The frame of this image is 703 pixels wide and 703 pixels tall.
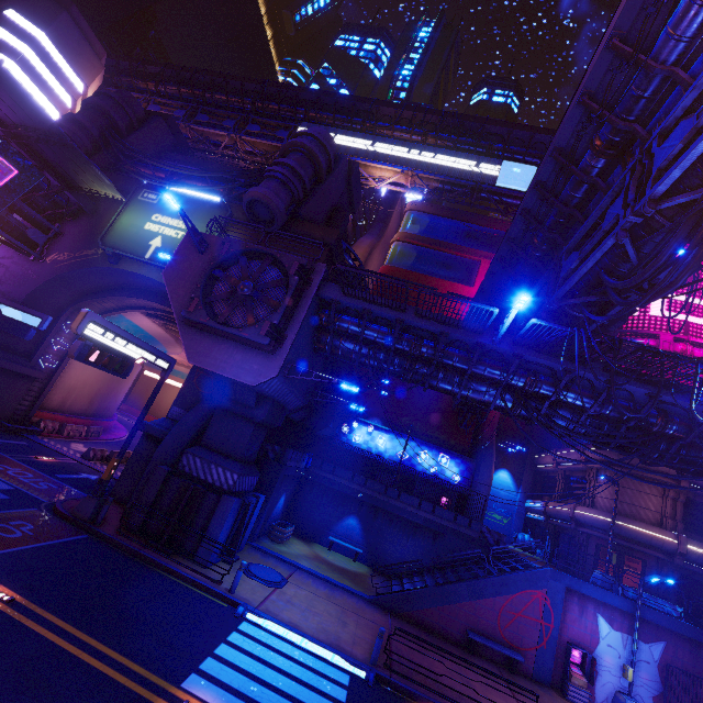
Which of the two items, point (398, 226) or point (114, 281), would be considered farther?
point (398, 226)

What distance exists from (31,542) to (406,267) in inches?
1429

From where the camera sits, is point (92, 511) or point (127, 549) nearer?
point (127, 549)

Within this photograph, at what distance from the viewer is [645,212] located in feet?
28.2

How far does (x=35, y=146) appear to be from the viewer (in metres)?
20.0

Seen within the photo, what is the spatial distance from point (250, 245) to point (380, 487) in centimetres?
1853

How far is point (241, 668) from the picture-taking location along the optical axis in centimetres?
942

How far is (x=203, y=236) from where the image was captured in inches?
669

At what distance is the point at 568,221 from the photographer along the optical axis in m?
14.4

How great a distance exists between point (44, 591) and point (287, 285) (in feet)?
39.9

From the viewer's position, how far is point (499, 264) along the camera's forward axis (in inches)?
765

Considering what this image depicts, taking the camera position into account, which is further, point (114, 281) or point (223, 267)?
point (114, 281)

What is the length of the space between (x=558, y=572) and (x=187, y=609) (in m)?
16.6

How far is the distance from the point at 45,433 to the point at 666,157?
36.4m

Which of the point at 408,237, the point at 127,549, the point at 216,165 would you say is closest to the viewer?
the point at 127,549

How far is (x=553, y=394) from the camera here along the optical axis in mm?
14523

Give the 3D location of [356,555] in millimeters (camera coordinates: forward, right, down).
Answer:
(23359, 328, 13541)

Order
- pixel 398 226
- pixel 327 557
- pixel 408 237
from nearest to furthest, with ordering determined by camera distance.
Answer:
pixel 327 557 → pixel 408 237 → pixel 398 226

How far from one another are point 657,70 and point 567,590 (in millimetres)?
20597

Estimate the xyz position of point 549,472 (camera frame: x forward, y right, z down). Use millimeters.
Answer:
(34500, 19460, 11913)

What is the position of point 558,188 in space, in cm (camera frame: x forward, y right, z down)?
(1416, 834, -657)

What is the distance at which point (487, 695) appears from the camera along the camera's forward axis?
12703mm

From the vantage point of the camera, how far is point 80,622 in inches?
347
